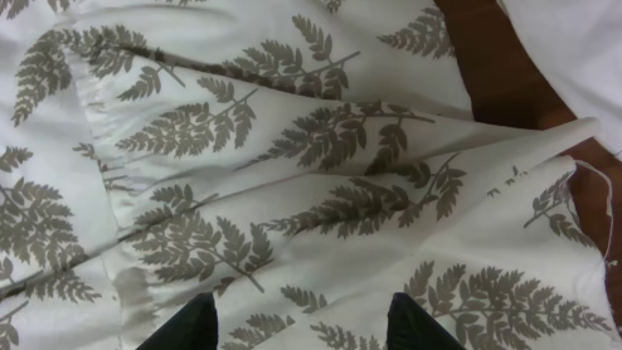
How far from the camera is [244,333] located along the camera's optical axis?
200 millimetres

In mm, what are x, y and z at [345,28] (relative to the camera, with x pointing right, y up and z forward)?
(19, 83, 230)

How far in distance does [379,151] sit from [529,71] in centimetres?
9.5

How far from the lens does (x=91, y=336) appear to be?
0.203 meters

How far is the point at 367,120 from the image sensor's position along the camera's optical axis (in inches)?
8.47

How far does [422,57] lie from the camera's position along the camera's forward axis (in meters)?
0.227

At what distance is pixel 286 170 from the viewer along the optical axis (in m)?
0.215

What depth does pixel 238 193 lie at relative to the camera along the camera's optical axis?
213 millimetres

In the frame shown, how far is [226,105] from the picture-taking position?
219 mm

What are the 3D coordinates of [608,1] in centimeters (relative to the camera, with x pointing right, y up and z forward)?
(16.2, 9.4, 22.3)

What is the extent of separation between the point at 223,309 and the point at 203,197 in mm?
58

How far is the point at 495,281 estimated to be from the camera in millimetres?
199

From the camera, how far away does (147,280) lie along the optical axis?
20.9cm

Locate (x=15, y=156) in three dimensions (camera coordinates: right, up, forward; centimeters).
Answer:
(-16.5, 1.0, 22.2)

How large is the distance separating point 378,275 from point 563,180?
102 millimetres

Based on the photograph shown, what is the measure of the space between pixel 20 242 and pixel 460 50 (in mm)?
261

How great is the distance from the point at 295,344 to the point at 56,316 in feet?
0.408

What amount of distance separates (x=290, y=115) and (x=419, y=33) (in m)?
0.087
